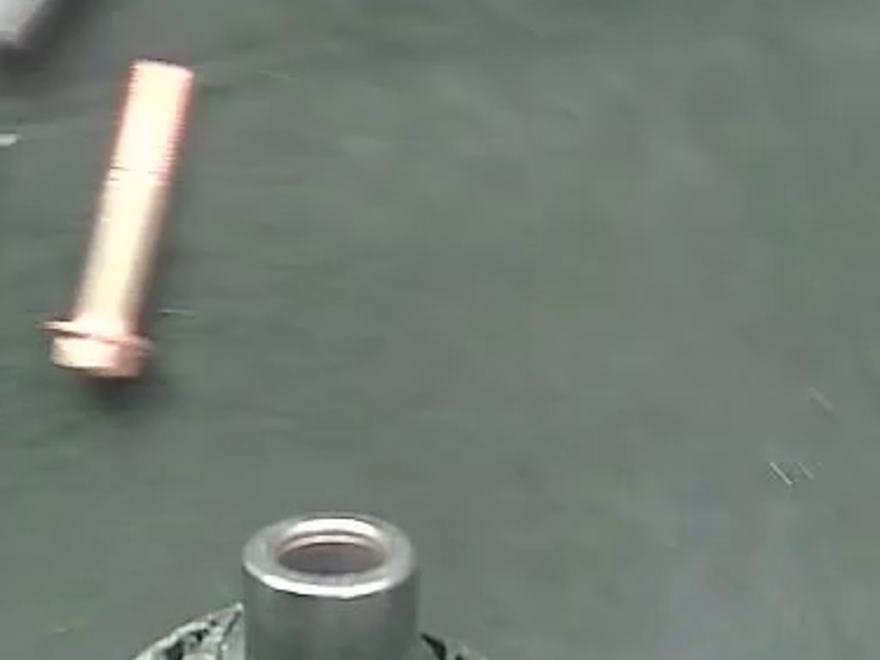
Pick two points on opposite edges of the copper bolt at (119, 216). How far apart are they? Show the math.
Real span: about 8.1 cm
Opposite edges: (92, 376), (146, 61)
Apparent span = sqrt((146 - 92)^2 + (376 - 61)^2) = 320 px
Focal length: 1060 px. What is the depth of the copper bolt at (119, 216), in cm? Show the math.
Distance from the camera = focal length * real span / apparent span = 1060 * 8.1 / 320 = 26.8 cm
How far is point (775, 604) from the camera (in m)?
0.254
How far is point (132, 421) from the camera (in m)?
0.272
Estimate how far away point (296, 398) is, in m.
0.268
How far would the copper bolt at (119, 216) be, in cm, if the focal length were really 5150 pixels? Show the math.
Distance from the camera = focal length * real span / apparent span = 5150 * 8.1 / 320 = 130.4 cm
